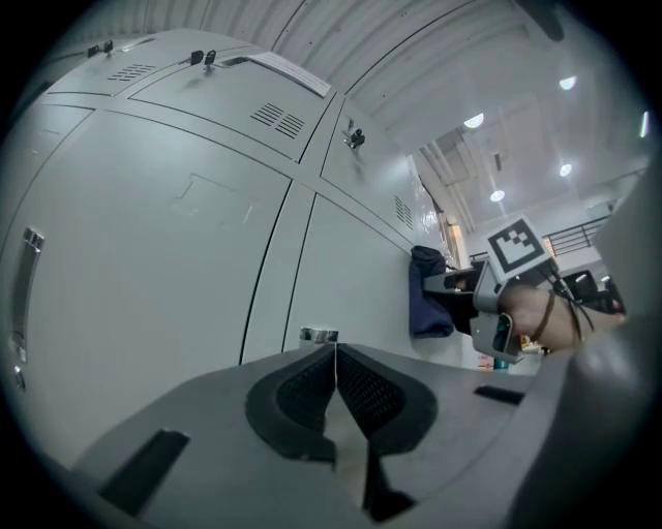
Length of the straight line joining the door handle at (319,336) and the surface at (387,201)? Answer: 26.6 centimetres
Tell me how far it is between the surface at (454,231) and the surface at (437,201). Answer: 98.8 centimetres
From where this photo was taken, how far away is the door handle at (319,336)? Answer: 13.9 centimetres
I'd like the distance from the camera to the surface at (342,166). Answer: 22.2 centimetres
